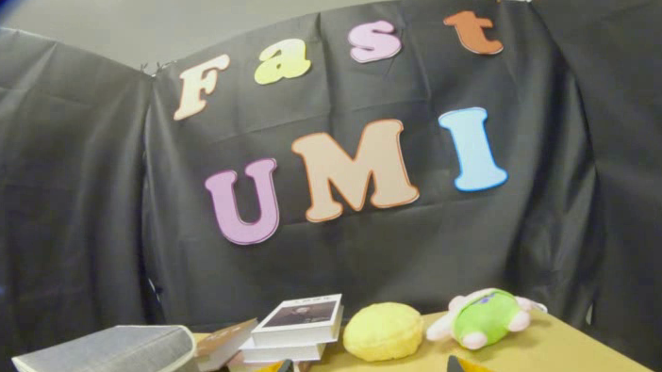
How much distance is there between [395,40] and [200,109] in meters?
0.923

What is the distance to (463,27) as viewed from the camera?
104.0 cm

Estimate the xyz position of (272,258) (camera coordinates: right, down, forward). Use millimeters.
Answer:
(-225, 301, 1112)

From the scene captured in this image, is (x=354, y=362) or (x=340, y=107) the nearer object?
(x=354, y=362)

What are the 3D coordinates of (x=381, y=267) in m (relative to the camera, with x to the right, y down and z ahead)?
(0.167, 0.314, 0.993)

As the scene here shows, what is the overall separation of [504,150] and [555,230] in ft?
1.133

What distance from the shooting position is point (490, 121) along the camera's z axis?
94.2 centimetres

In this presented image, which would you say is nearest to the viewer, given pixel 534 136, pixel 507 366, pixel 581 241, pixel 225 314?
pixel 507 366

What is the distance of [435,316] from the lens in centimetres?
73.7

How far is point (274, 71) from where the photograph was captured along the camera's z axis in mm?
1267

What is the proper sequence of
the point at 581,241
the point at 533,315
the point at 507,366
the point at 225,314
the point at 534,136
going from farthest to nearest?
1. the point at 225,314
2. the point at 534,136
3. the point at 581,241
4. the point at 533,315
5. the point at 507,366

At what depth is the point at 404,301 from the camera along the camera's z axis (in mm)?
926

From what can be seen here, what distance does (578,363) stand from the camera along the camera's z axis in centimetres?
28.4

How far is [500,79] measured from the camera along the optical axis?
94.8 cm

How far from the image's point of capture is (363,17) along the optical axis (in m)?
1.212

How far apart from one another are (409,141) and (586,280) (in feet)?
2.678

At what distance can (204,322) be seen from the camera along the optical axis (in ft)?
3.592

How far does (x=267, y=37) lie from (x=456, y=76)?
2.991 feet

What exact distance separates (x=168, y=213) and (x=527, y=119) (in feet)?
4.770

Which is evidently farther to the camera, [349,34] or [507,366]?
[349,34]

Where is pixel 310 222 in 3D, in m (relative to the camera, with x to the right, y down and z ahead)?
(-0.073, 0.147, 1.090)

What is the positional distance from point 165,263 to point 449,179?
1181 mm

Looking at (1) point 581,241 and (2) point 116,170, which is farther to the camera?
(2) point 116,170
